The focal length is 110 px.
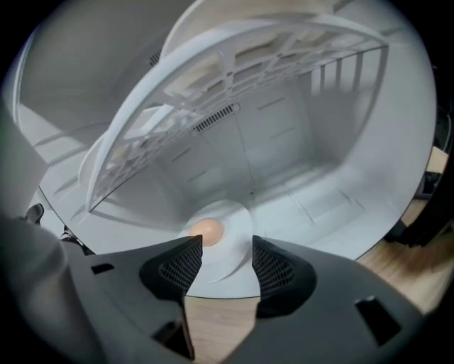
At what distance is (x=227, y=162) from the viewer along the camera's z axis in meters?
0.225

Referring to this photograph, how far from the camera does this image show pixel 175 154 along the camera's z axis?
21.6cm

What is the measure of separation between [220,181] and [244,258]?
0.546 feet

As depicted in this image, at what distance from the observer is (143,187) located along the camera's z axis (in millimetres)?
184

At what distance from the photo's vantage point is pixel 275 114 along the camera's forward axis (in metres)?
0.171

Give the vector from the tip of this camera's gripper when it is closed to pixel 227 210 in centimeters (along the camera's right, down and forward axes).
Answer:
(0.9, 0.2, 10.3)

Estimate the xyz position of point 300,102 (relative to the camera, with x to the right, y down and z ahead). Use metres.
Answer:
(0.135, -0.147, 0.143)

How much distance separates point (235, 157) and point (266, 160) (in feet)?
0.221

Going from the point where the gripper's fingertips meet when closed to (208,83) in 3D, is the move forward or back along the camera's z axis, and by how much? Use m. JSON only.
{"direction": "back", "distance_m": 0.055}

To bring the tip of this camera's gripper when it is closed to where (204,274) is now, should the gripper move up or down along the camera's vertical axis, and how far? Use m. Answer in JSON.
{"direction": "down", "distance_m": 0.078}

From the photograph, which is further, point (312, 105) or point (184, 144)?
point (184, 144)

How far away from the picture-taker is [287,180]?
7.37 inches

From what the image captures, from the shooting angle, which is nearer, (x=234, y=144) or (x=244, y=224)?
(x=244, y=224)

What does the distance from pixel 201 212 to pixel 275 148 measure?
219 mm

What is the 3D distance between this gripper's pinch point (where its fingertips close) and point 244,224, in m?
0.071

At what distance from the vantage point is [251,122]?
183 millimetres

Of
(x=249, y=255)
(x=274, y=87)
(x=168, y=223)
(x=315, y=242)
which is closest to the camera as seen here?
(x=315, y=242)

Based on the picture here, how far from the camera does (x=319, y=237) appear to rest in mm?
93

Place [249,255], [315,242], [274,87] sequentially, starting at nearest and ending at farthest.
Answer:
[315,242], [249,255], [274,87]

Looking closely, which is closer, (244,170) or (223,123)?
(223,123)

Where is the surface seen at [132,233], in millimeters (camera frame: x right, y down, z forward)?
(-150, 81, 129)

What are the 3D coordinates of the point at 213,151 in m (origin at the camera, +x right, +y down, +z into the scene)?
(-0.027, -0.064, 0.214)

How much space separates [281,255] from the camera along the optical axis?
0.203ft

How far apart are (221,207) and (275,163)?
15.2 centimetres

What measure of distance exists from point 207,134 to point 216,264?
0.222 metres

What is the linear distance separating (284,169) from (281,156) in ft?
0.101

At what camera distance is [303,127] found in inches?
6.79
